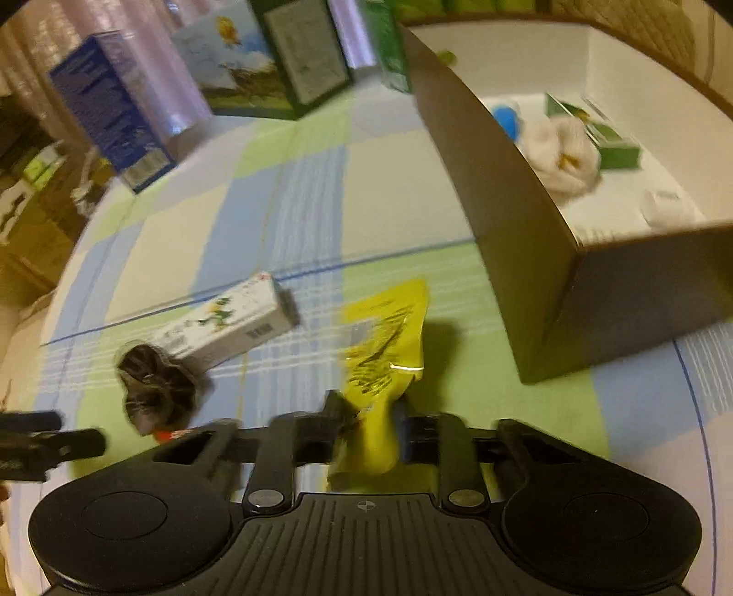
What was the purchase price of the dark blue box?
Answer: The photo cannot show that.
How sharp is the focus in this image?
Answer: Rather soft and slightly blurred.
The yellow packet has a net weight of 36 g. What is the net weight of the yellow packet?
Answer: The yellow packet has a net weight of 36 g.
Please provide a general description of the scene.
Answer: A black gripper extends over a checked cloth in pastel colours, with a yellow packet at its fingers. A large brown open-topped container with a pale interior stands to the right and holds several small items. Other boxes and a dark, shiny, bunched object are arranged on the cloth.
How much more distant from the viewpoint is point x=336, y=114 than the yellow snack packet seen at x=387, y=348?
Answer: Around 0.250m deeper.
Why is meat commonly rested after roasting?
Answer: Resting allows the juices to redistribute, so that the meat stays moist when it is carved.
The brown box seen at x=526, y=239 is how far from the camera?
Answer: The camera is 0.125m from the brown box seen at x=526, y=239.
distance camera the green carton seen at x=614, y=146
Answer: Estimated at 0.220m.
